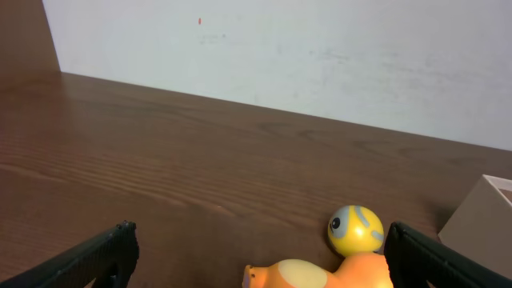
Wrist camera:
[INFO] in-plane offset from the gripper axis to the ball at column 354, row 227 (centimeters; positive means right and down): (+9.9, +12.0)
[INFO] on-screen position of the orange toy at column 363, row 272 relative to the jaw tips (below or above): below
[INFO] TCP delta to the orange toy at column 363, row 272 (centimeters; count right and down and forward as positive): (+8.8, +11.6, +7.4)
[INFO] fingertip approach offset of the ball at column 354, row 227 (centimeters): 13.0
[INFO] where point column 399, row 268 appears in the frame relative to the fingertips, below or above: below
